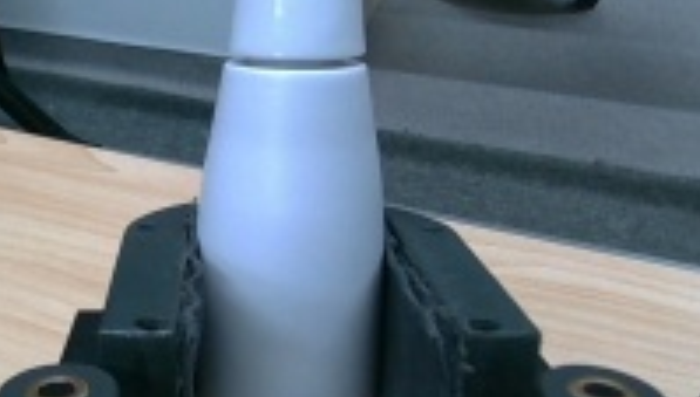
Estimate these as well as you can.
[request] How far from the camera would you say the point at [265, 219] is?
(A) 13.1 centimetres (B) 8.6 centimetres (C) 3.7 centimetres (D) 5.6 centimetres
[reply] B
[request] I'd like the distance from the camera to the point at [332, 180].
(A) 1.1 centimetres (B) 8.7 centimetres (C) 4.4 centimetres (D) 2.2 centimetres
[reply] B
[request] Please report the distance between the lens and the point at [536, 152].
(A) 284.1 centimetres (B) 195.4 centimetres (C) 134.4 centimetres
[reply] C
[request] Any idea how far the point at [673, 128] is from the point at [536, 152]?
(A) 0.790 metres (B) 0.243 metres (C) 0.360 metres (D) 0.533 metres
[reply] B
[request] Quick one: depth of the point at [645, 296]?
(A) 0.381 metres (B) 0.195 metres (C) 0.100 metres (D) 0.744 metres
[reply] A
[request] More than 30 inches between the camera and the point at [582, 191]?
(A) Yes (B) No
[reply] A
